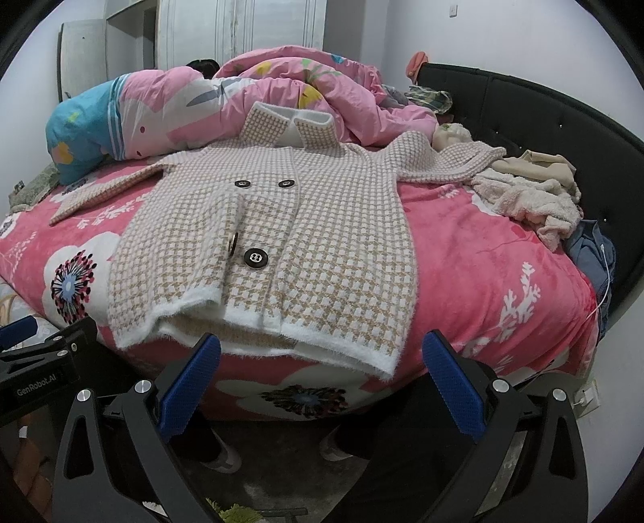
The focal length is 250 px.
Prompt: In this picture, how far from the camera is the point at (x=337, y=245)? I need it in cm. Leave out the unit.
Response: 30.5

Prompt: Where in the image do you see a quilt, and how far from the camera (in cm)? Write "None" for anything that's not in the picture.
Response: (x=282, y=93), 55.3 cm

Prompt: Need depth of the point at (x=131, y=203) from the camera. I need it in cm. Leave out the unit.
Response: 39.4

